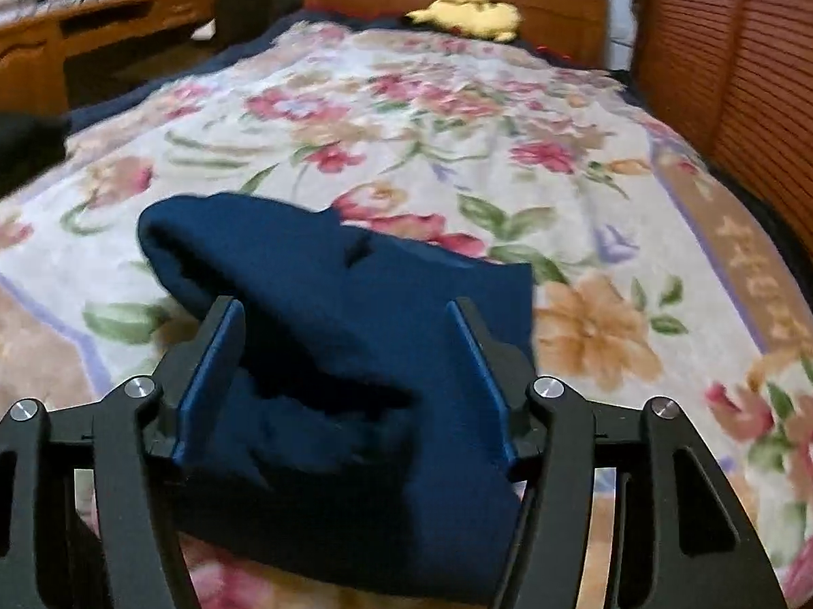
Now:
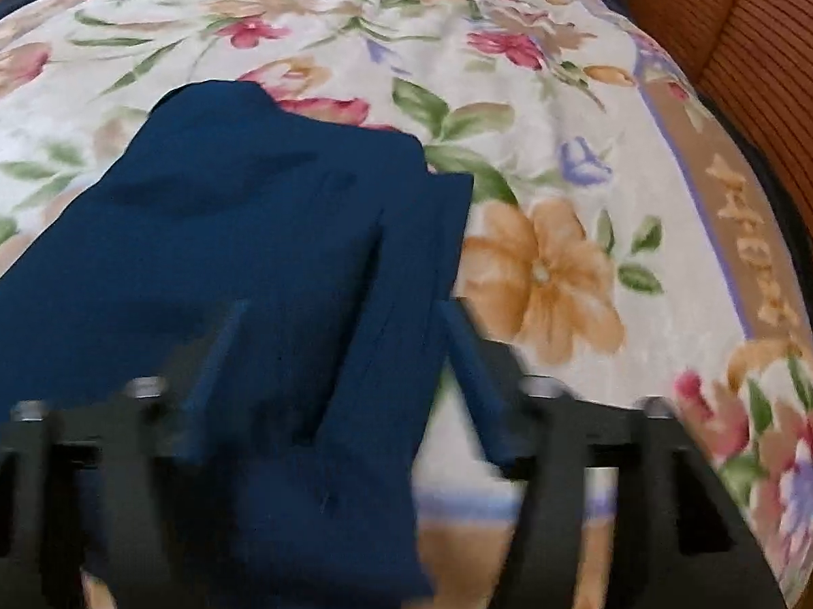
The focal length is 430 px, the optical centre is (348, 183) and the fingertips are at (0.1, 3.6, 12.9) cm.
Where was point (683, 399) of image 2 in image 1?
[712, 403]
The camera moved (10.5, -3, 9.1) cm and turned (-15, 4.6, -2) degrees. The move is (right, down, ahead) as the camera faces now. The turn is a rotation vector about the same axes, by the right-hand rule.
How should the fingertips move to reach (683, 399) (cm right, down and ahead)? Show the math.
In image 1: (712, 403)
Lens distortion: too large to triangulate
Depth ≈ 18.5 cm
Right of the camera ≈ 21.6 cm
Down from the camera ≈ 13.9 cm
From the fingertips = (right, down, depth) - fingertips = (21.6, 13.9, 18.5) - (0.1, 3.6, 12.9) = (21.5, 10.3, 5.6) cm
Between the fingers? no
